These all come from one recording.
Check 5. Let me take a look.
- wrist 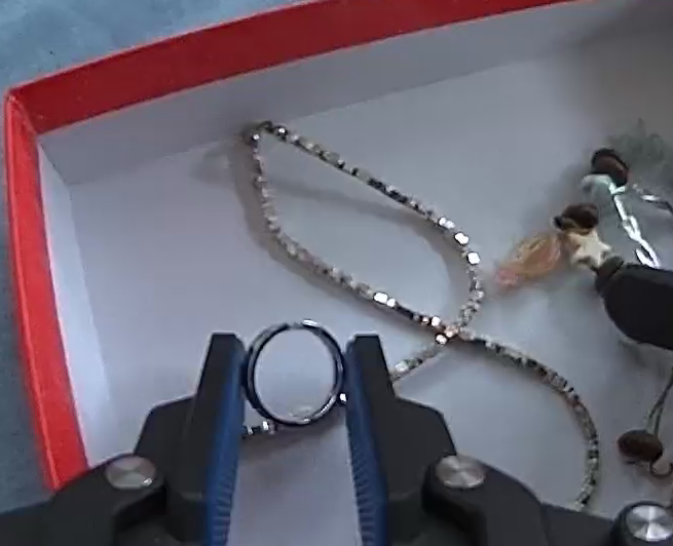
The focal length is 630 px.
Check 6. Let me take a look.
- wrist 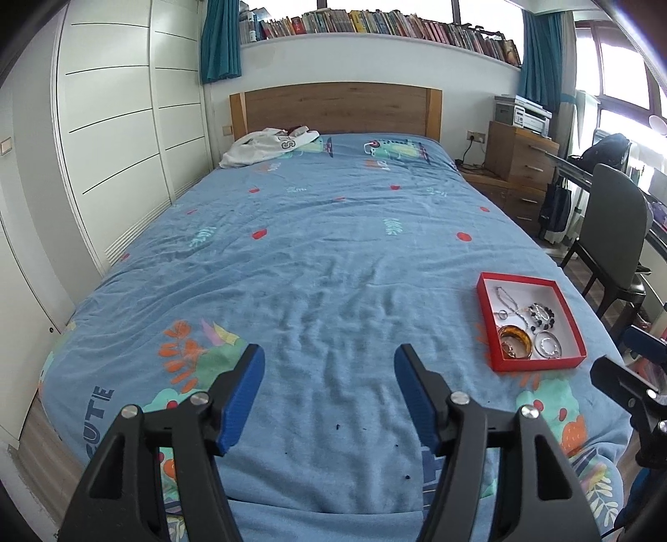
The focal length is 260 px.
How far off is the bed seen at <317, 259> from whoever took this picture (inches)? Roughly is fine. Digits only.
21
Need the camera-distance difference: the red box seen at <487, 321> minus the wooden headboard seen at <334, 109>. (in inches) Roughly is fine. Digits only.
-45
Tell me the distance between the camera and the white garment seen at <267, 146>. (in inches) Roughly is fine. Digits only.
53
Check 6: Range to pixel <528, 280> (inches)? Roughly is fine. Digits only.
17
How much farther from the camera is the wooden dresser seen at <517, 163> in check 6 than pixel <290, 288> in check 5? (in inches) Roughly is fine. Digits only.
46
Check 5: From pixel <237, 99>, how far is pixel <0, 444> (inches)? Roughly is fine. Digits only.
4
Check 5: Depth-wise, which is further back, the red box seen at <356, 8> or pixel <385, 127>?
pixel <385, 127>
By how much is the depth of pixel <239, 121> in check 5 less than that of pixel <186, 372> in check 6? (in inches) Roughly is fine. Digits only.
8
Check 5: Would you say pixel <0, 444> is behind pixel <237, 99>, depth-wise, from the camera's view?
nope
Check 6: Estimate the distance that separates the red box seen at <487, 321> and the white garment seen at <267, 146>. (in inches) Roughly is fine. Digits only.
57
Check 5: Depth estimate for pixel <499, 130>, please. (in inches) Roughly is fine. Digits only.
6
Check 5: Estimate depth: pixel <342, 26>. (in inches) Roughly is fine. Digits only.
5
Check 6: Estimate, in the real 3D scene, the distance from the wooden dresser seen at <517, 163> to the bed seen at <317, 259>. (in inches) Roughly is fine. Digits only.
69
